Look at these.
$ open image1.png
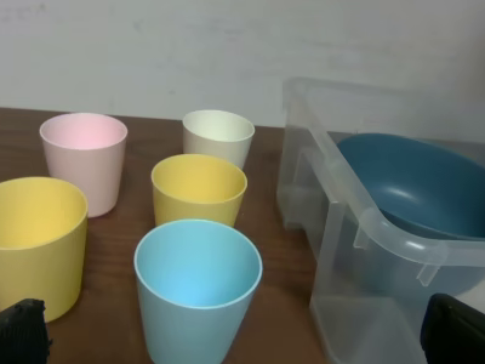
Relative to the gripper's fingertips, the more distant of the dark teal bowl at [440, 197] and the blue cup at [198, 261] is the dark teal bowl.
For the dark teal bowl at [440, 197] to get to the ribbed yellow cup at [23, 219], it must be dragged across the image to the left.
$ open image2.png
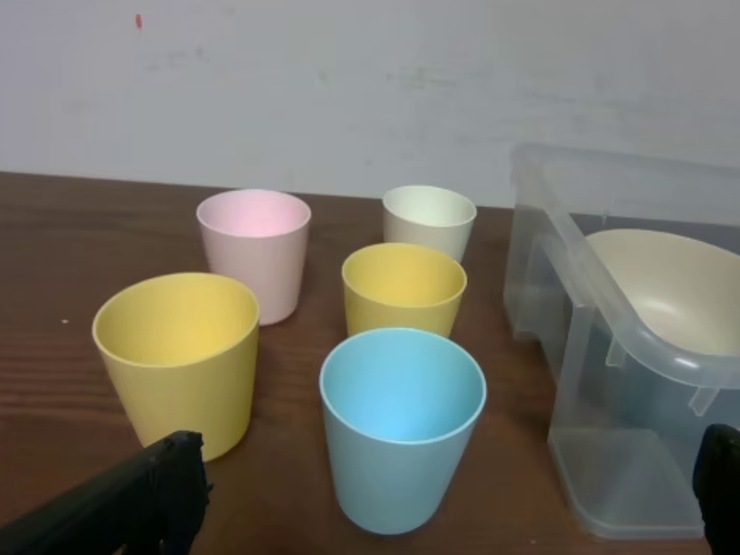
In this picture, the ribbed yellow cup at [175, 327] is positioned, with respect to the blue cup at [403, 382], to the left.
